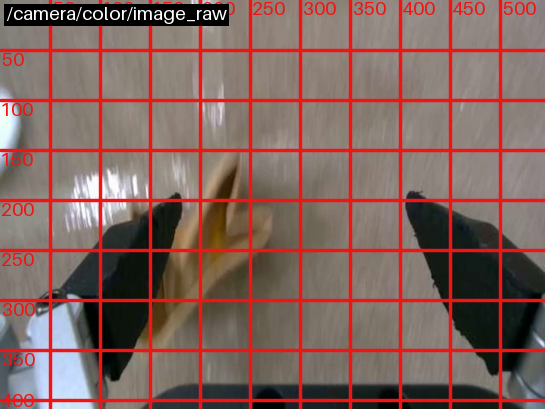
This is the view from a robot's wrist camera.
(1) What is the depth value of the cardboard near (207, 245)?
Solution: ~0.265 meters
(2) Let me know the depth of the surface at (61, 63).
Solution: ~0.403 meters
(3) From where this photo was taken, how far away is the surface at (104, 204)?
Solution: ~0.343 meters
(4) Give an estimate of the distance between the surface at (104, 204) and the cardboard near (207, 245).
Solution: ~0.169 meters
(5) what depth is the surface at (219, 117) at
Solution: ~0.346 meters
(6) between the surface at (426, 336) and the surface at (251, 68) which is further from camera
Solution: The surface at (251, 68)
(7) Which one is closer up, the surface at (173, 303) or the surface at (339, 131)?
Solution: The surface at (173, 303)
